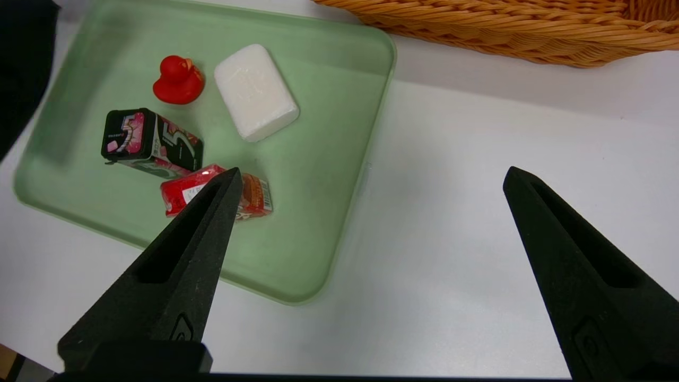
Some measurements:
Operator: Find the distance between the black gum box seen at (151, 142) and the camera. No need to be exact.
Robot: approx. 28 cm
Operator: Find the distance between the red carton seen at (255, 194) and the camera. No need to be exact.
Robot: approx. 29 cm
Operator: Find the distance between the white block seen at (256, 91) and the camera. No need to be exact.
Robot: approx. 32 cm
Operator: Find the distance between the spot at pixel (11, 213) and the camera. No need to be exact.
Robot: approx. 39 cm
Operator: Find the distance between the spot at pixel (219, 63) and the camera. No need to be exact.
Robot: approx. 34 cm
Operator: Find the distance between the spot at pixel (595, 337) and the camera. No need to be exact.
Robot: approx. 7 cm
